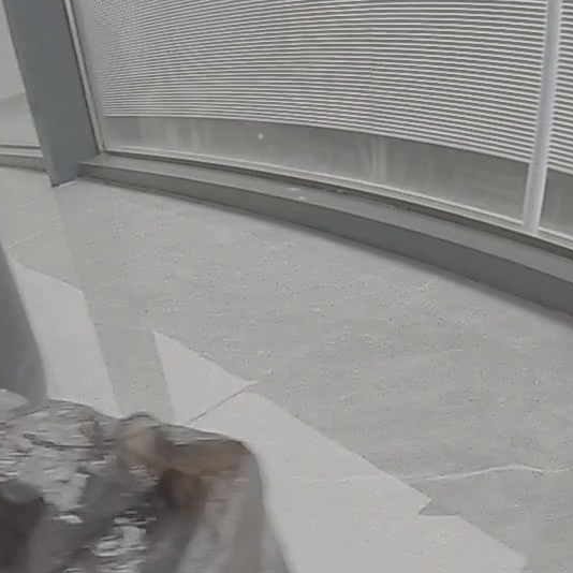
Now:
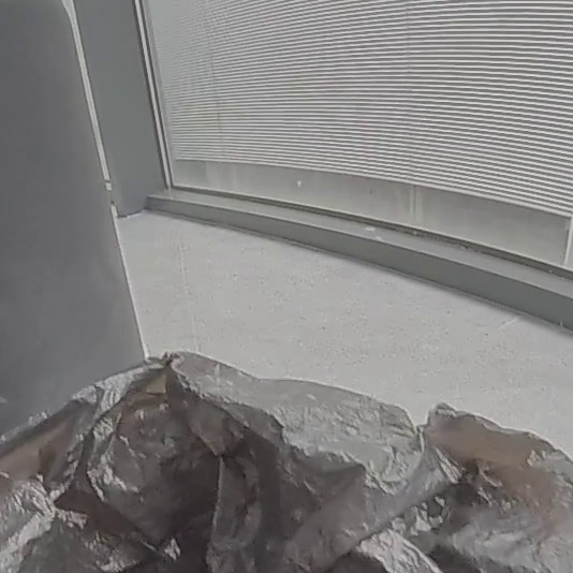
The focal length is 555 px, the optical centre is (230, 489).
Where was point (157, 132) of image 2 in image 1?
[87, 100]
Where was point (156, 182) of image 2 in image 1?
[88, 150]
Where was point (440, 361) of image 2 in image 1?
[352, 327]
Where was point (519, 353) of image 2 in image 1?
[436, 316]
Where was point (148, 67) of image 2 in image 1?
[76, 33]
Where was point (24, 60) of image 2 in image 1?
out of view
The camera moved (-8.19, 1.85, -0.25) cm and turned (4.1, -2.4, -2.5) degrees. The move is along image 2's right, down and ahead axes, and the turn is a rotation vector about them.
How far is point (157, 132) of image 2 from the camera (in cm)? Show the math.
Match in image 1: (87, 100)
Lens distortion: too large to triangulate
Estimated depth ≈ 141.4 cm
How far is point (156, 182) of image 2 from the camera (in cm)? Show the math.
Match in image 1: (88, 150)
Lens distortion: too large to triangulate
Estimated depth ≈ 149.5 cm
